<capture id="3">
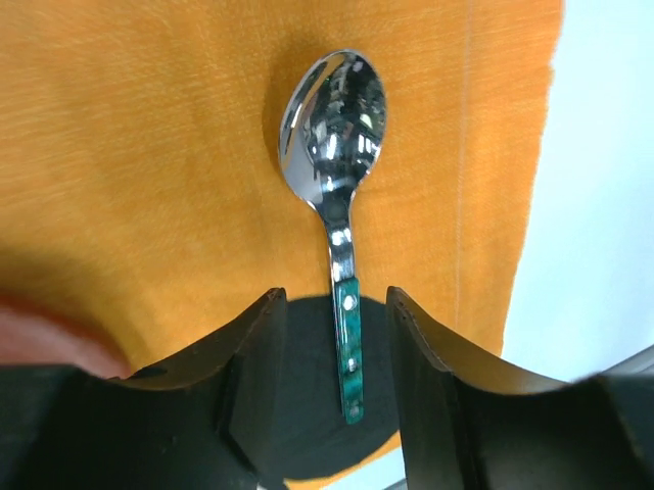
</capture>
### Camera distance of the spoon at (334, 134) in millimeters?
136 mm from the camera.

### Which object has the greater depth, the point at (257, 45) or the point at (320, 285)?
I'd go with the point at (320, 285).

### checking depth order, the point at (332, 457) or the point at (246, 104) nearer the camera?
The point at (246, 104) is the nearer one.

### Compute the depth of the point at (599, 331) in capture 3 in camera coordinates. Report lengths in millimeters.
The point at (599, 331) in capture 3 sits about 337 mm away.

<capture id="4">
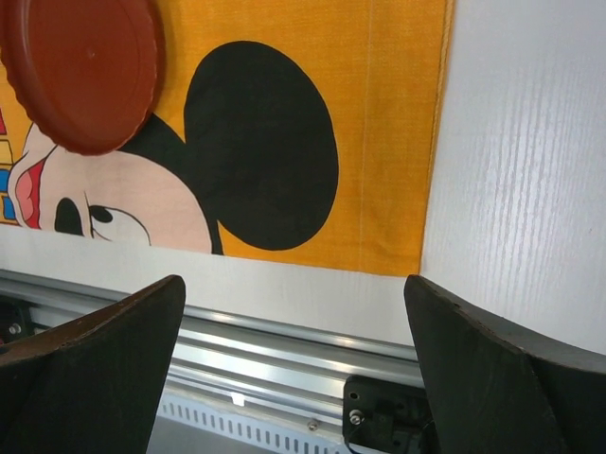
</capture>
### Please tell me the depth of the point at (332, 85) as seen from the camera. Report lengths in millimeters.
I'd estimate 262 mm.

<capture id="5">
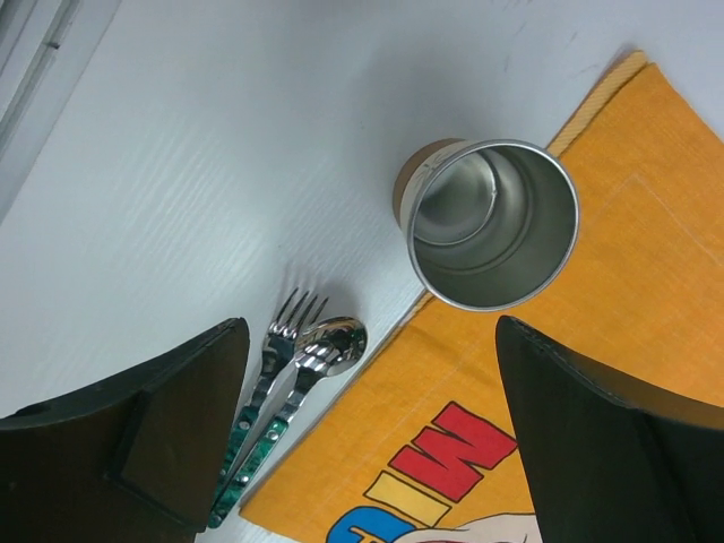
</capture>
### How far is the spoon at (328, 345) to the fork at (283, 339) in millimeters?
That's roughly 35 mm.

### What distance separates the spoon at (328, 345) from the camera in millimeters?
272 mm or so.

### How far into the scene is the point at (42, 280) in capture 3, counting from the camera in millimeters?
Roughly 136 mm.

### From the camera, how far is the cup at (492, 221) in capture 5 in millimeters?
Somewhere near 258 mm.

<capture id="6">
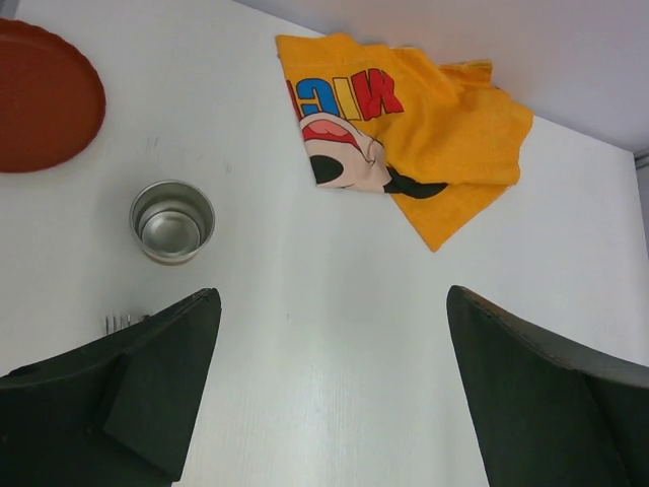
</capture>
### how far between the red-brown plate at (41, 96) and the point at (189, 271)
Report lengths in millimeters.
Around 250 mm.

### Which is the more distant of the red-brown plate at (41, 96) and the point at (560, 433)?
I think the red-brown plate at (41, 96).

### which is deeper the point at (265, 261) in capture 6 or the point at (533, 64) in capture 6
The point at (533, 64) in capture 6 lies farther out.

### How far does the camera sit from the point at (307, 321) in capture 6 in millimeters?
It's about 491 mm away.

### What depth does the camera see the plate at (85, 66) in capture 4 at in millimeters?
The depth is 325 mm.

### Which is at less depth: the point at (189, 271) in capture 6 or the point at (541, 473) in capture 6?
That would be the point at (541, 473) in capture 6.

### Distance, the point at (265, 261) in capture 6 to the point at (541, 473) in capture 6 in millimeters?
It's about 424 mm.

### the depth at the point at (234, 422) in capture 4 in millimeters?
397 mm or so.

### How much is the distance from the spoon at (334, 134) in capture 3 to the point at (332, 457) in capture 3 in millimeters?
Somewhere around 223 mm.

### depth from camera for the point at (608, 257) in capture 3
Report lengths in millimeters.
Close to 281 mm.

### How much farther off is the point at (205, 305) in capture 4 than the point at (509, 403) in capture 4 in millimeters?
Around 290 mm, I think.

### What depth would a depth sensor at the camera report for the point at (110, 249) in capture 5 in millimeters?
Maybe 262 mm.

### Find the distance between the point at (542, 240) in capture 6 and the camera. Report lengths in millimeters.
That's 685 mm.

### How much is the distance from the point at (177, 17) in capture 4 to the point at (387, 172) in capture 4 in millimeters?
My estimate is 202 mm.

